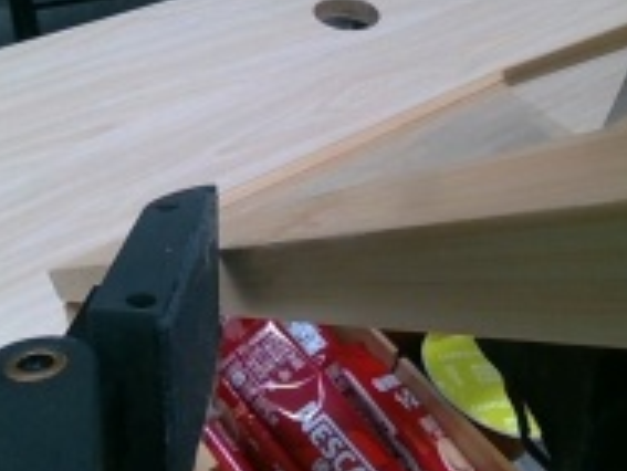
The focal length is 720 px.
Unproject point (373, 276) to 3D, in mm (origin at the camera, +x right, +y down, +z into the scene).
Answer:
(7, 5, 89)

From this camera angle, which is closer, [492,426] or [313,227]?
[313,227]

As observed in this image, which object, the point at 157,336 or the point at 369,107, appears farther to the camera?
the point at 369,107

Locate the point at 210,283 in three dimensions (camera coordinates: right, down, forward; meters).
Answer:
(-0.014, 0.007, 0.100)

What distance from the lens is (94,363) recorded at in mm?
72

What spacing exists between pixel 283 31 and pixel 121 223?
21.7 cm

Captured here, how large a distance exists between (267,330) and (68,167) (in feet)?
0.709

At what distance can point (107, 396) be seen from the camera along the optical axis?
76mm

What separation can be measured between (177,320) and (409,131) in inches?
9.54

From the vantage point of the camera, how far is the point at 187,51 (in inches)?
19.14

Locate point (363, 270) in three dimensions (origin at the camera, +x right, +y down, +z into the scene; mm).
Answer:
(6, 4, 90)

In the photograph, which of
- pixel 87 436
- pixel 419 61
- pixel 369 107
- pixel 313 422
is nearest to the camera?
pixel 87 436

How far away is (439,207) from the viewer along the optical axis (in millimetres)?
81

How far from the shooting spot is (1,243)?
0.353 metres

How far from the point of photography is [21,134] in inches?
16.26

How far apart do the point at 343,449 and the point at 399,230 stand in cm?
14.0

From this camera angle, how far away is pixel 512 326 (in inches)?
2.94

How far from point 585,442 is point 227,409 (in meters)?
0.158

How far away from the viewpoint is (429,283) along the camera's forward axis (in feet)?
0.267

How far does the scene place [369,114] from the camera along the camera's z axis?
1.483 ft

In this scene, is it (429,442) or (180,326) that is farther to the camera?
(429,442)

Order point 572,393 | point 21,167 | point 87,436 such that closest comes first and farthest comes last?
point 87,436 < point 572,393 < point 21,167

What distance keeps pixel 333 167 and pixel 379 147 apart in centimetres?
2.4
